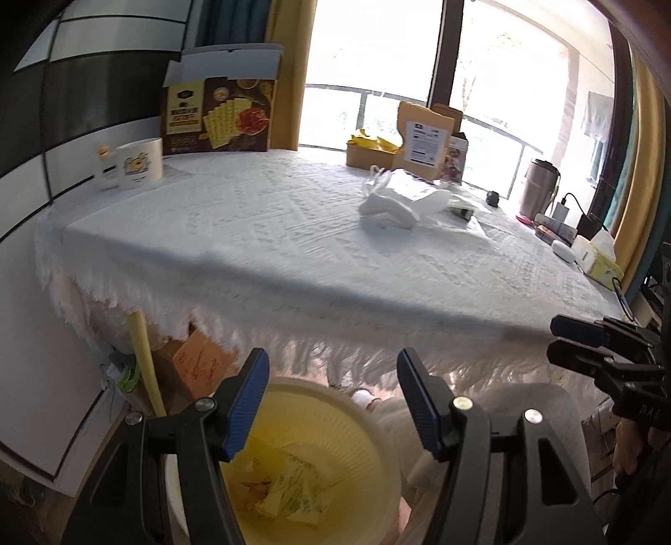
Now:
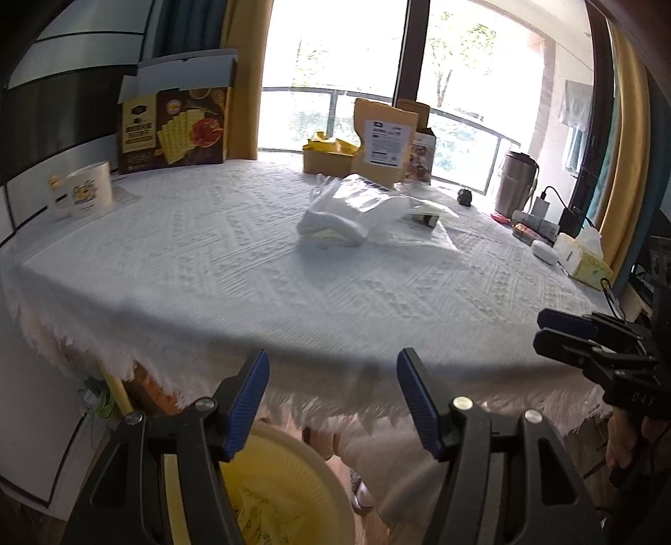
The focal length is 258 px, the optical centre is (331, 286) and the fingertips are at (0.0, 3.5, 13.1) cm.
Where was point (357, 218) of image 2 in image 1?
[410, 204]
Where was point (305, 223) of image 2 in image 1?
[369, 204]
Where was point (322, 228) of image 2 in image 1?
[380, 210]
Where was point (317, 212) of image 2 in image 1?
[380, 196]
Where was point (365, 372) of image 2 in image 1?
[429, 321]
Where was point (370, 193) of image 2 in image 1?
[420, 185]
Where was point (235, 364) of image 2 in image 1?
[318, 313]
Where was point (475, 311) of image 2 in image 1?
[508, 287]
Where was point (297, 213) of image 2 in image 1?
[352, 198]
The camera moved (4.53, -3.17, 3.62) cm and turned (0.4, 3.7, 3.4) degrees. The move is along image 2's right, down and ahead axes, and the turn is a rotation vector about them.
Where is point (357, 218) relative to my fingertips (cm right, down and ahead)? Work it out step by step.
Same point in image 1: (410, 204)
Lens distortion: too large to triangulate
Estimated depth ≈ 27.5 cm
Right of the camera ≈ 2.8 cm
Down from the camera ≈ -7.4 cm
From the fingertips = (right, down, depth) − fingertips = (2.8, -7.4, 27.5) − (0.0, 3.5, 13.1) = (2.8, -10.9, 14.4) cm
If I closed now, would that point be between the fingertips? no
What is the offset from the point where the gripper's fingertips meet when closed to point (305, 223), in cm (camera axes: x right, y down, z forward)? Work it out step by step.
Same point in image 1: (369, 204)
Lens distortion: small
Without the rotation = (369, 204) rotated by (-0.4, -3.7, -3.4) degrees = (347, 205)
Parallax in x = 347 − 305 = 42 px
Pixels from centre = 347 − 331 = 16 px
Depth = (focal length × move right − pixels from centre × move ahead) ÷ parallax = (258 × 4.53 − 16 × 3.62) ÷ 42 = (1168.74 − 57.92) ÷ 42 = 1110.82 ÷ 42 = 26.4 cm
Right of the camera ≈ -2.7 cm
Down from the camera ≈ -6.6 cm
From the fingertips = (right, down, depth) − fingertips = (-2.7, -6.6, 26.4) − (0.0, 3.5, 13.1) = (-2.7, -10.1, 13.3) cm
If I closed now, would that point be between the fingertips? no
